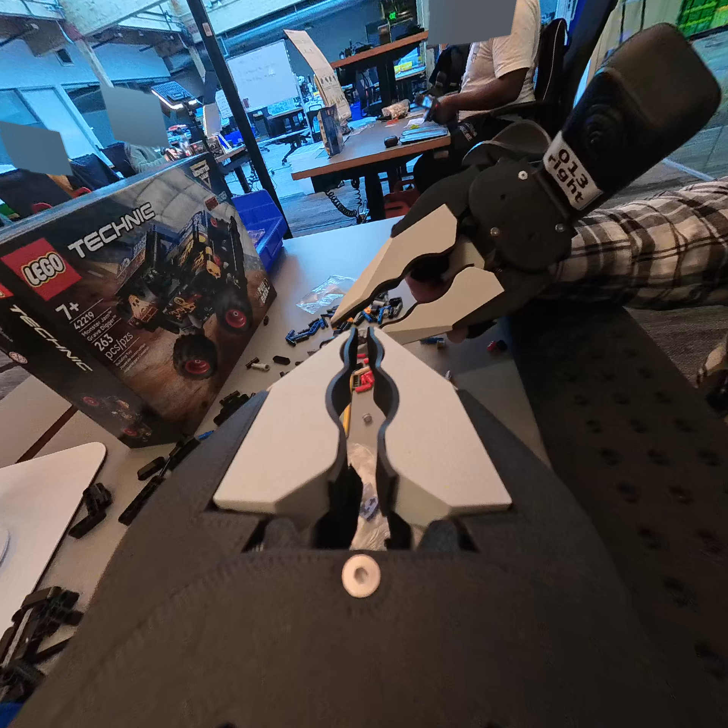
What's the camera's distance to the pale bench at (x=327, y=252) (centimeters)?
55 centimeters

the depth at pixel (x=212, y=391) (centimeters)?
33 centimeters

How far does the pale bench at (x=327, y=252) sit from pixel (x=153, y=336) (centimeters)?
36 centimeters

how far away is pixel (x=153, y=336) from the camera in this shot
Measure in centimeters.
27 centimeters

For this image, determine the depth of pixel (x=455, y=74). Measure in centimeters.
200 centimeters

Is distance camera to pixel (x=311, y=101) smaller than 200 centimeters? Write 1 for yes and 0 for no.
0

